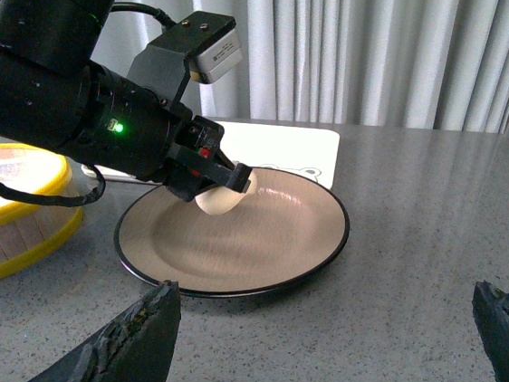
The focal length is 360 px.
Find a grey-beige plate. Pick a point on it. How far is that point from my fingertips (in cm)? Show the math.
Where the fingertips would meet: pixel (318, 291), depth ≈ 10.0 cm
Grey-beige plate: pixel (286, 229), depth ≈ 37.7 cm
Forward = object depth - fingertip depth = 37.7 - 10.0 = 27.7 cm
Right of the fingertips ≈ -1.2 cm
Down from the fingertips ≈ -0.3 cm
Total distance = √(forward² + right² + down²) = √(27.7² + (-1.2)² + (-0.3)²) = 27.7 cm
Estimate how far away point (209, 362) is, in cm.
26.3
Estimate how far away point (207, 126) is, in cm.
27.6
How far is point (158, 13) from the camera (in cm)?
26.1
